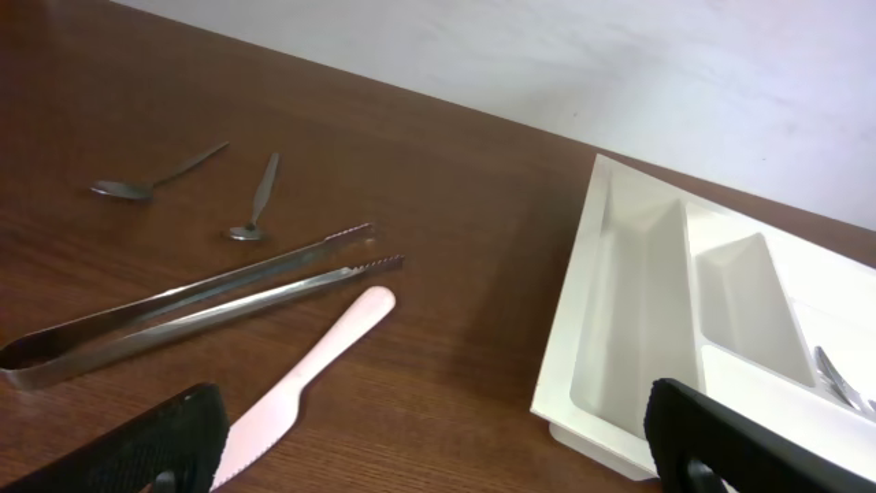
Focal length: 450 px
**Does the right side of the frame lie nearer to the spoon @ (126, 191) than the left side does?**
no

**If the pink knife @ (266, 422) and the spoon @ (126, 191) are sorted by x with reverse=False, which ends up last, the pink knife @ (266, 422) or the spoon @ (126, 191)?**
the pink knife

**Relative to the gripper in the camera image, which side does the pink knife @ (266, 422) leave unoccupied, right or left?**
right

